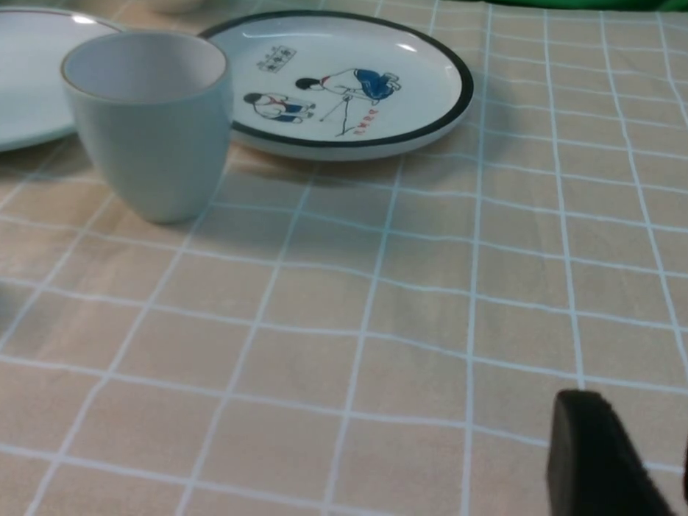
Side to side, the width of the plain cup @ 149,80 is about 6.9 cm.
